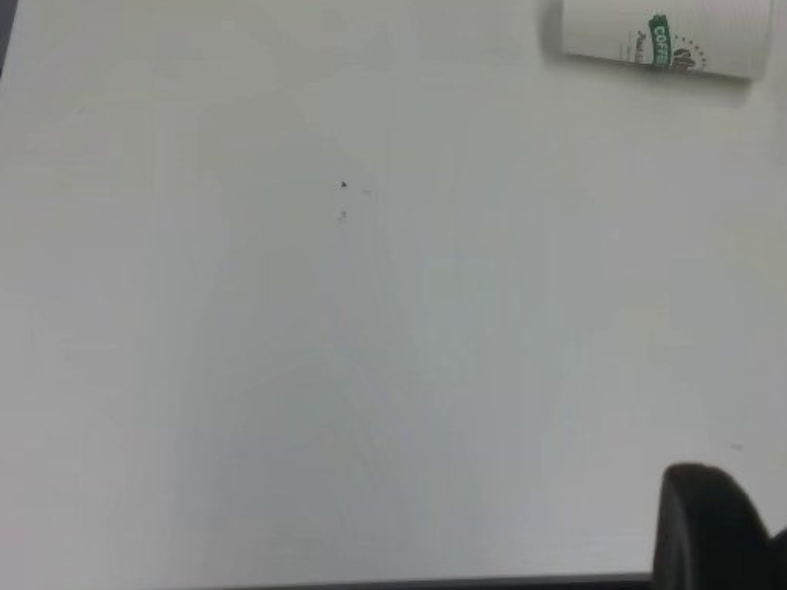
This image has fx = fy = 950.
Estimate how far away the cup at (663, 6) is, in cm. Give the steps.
True span ≈ 11.5 cm
Endpoints: (562, 6), (772, 6)
Span in the image = 772 − 562 = 210 px
Distance from the camera = focal length × true span ÷ span in the image = 950 × 11.5 ÷ 210 = 52.0 cm
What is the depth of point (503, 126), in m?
0.56
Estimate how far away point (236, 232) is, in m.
0.53
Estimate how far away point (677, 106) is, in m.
0.57
